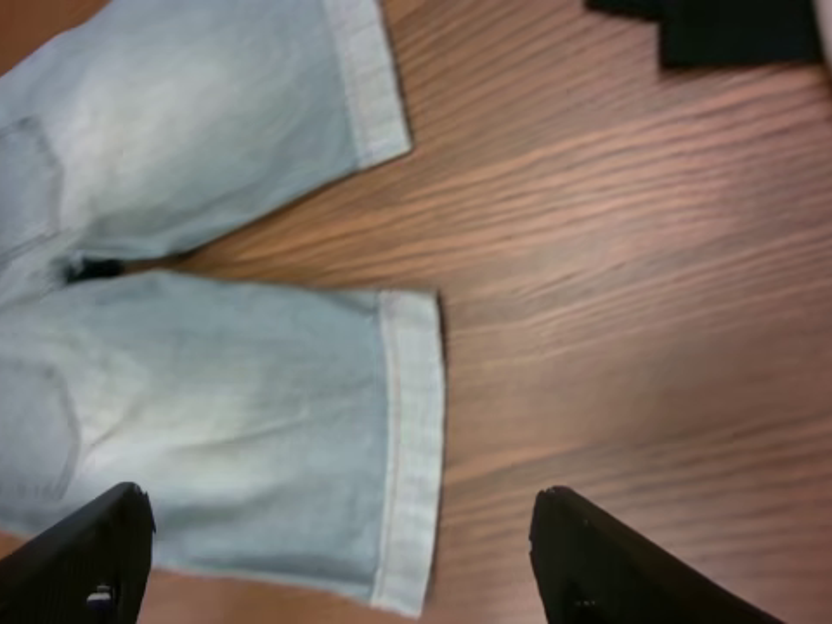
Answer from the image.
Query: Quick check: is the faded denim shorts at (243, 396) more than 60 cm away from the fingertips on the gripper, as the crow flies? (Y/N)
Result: N
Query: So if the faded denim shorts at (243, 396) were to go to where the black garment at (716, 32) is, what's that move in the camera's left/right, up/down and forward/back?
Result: right by 24.9 cm, up by 19.5 cm, back by 14.3 cm
